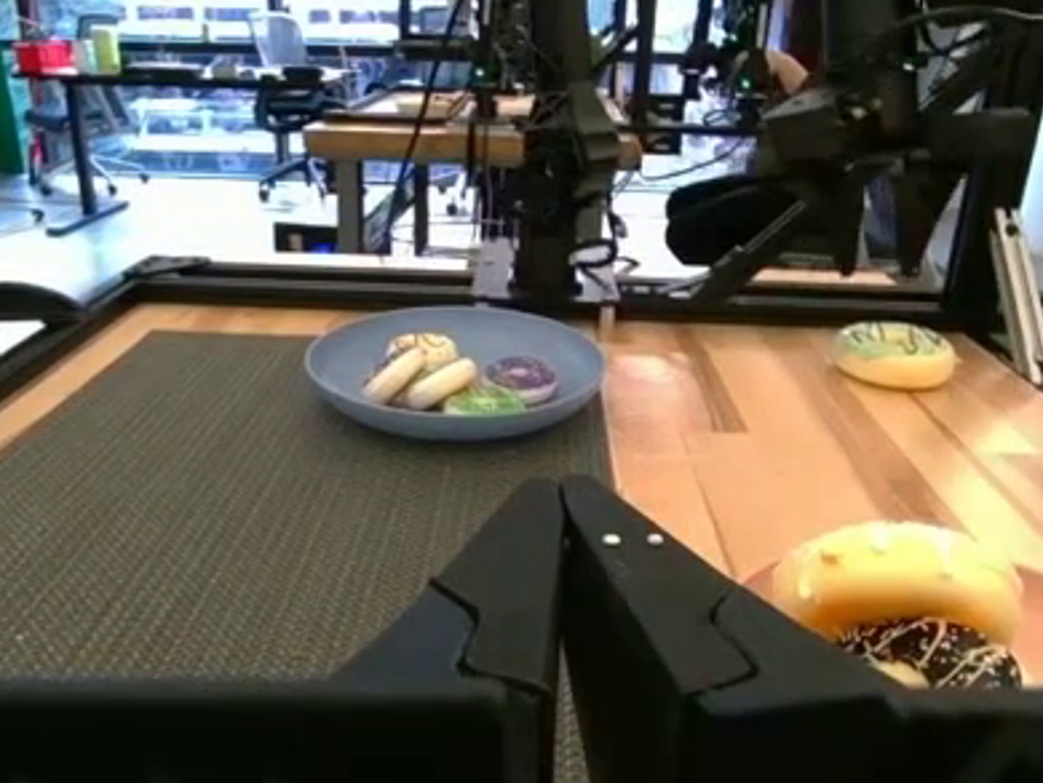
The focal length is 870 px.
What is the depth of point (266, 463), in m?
0.499
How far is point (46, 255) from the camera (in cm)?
374.7
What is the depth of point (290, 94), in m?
3.995
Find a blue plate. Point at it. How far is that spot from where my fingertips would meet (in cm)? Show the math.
Where the fingertips would meet: pixel (566, 521), depth ≈ 11.0 cm
Blue plate: pixel (493, 332), depth ≈ 67.5 cm
Ahead = object depth − fingertip depth = 67.5 − 11.0 = 56.5 cm
Right of the fingertips ≈ -0.4 cm
Down from the fingertips ≈ -4.8 cm
Distance = √(ahead² + right² + down²) = √(56.5² + (-0.4)² + (-4.8)²) = 56.7 cm
